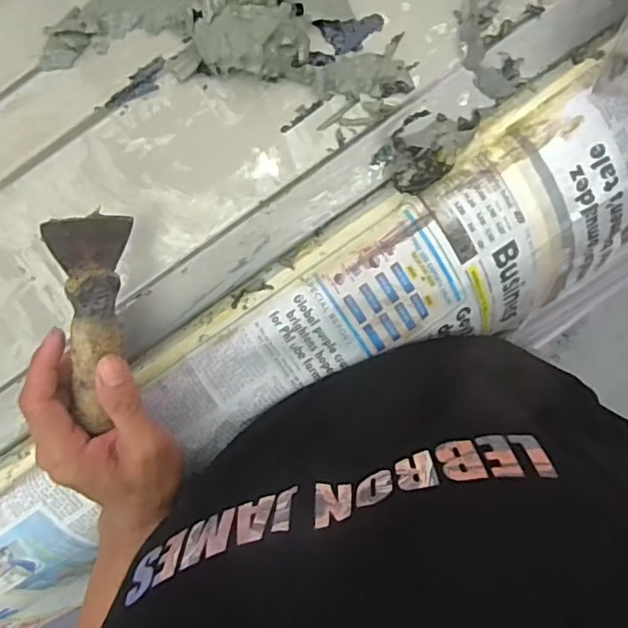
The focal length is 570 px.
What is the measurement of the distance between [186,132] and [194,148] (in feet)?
0.04

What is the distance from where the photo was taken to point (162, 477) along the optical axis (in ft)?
1.19

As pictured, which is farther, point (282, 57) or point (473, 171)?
point (473, 171)

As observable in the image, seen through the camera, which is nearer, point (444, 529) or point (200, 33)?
point (200, 33)

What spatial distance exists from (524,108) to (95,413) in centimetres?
35.3

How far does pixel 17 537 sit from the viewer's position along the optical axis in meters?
0.43

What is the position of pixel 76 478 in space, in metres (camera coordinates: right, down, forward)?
(-0.138, 0.096, 0.333)

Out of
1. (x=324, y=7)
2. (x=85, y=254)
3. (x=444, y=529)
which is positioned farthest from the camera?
(x=444, y=529)

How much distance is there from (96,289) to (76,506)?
0.636 ft

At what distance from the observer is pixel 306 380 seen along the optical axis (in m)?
0.42

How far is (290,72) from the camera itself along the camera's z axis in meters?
0.37

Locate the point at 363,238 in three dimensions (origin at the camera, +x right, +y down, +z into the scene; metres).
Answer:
(0.035, -0.054, 0.410)

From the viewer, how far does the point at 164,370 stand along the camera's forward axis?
1.365 ft

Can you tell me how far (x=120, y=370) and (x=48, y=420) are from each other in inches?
1.86

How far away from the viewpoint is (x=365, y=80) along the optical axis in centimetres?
38.5

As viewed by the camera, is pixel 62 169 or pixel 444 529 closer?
pixel 62 169

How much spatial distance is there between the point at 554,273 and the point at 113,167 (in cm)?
35.6

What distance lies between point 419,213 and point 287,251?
9.8 cm

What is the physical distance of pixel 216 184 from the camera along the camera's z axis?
39.6cm

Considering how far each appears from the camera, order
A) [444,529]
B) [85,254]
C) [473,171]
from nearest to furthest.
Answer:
[85,254] < [473,171] < [444,529]

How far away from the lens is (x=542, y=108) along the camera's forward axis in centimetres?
40.3

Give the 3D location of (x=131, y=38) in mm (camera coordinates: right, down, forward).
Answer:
(-117, -177, 369)

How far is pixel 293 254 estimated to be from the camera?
1.357ft
